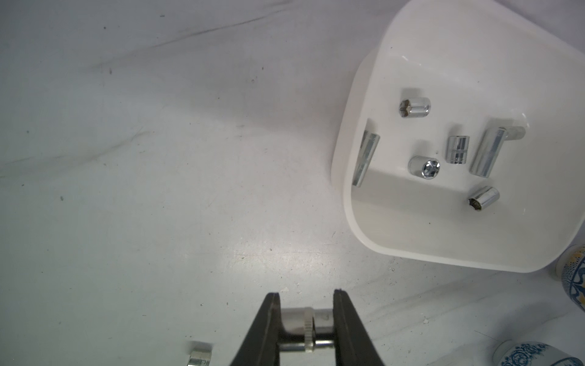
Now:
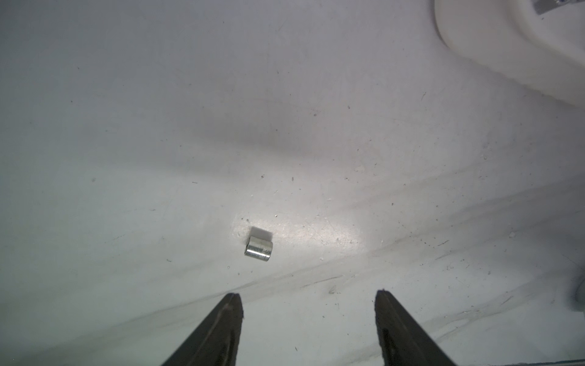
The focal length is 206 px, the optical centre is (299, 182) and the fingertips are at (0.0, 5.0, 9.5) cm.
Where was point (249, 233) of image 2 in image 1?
[193, 346]
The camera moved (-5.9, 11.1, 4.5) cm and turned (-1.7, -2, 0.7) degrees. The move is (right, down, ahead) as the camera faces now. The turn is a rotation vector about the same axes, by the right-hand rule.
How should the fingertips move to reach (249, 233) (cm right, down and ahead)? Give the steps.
In image 1: (193, 346)
Lens distortion: small, but non-square pixels can throw off triangulation
Depth by eye ≈ 17.4 cm
Right of the camera ≈ -4.2 cm
Down from the camera ≈ 4.1 cm
From the fingertips = (right, down, depth) - fingertips = (-4.2, 4.1, 17.4) - (0.0, 5.0, 9.5) = (-4.2, -0.9, 7.9) cm
Is that point where the fingertips would close? no
